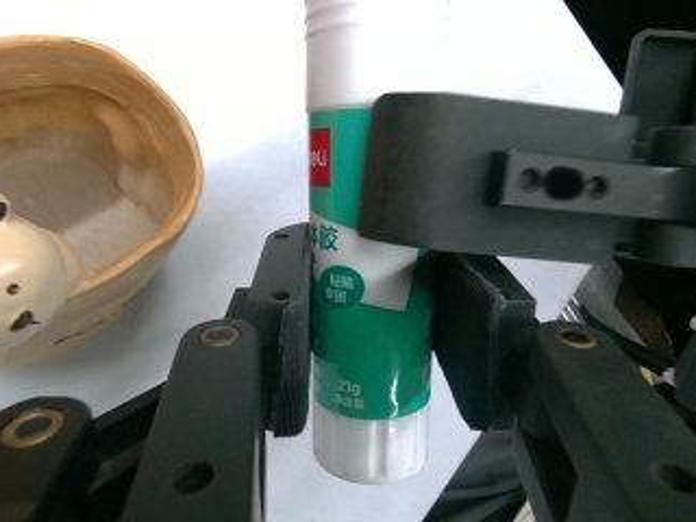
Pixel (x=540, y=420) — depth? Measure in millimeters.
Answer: Depth: 73 millimeters.
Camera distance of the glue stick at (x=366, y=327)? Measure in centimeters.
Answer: Somewhere near 9.3 centimeters.
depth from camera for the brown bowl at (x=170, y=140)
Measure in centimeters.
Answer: The brown bowl at (x=170, y=140) sits about 13.5 centimeters away.
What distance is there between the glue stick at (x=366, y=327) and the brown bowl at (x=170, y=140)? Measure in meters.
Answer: Just about 0.084 meters.
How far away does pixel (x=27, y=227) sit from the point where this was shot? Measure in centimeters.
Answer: About 8.6 centimeters from the camera.
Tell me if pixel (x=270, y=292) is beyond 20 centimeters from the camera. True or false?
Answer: false
